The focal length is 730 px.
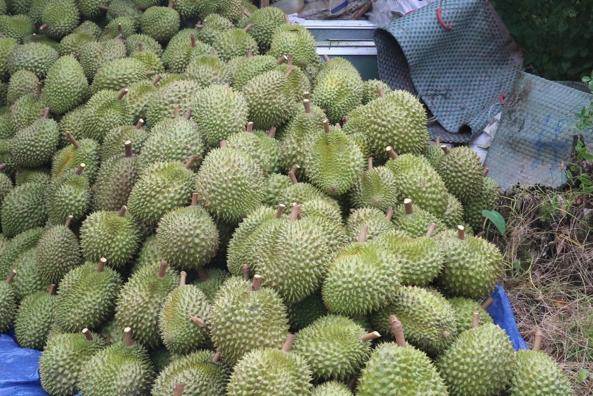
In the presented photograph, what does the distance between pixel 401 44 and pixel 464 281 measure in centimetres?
236

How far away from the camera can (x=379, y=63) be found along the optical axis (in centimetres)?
496

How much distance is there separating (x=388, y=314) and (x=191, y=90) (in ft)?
5.17

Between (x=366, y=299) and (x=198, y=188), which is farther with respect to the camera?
(x=198, y=188)

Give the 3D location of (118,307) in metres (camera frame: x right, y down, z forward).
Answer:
(-0.67, 0.41, 2.75)

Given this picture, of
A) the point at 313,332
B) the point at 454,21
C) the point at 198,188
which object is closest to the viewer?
the point at 313,332

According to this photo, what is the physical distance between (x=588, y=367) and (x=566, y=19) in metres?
2.32

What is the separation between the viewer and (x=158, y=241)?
277 cm

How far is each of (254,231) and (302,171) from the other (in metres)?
0.54

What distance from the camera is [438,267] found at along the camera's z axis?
2.66m

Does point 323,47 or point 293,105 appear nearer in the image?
point 293,105

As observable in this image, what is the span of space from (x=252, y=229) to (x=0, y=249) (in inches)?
59.6

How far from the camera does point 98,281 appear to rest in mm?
2866

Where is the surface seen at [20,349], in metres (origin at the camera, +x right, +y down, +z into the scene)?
(-1.17, 0.64, 3.05)

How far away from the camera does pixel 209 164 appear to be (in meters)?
2.90

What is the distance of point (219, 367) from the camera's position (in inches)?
96.8

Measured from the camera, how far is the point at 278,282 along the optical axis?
248 centimetres

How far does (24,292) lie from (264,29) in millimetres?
2146

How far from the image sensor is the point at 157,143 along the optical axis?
3.11m

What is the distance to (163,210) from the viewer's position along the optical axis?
288 centimetres

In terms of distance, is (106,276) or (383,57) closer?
(106,276)

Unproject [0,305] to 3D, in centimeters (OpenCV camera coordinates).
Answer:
(-130, 47, 312)

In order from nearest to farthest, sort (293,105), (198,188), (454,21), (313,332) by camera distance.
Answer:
1. (313,332)
2. (198,188)
3. (293,105)
4. (454,21)
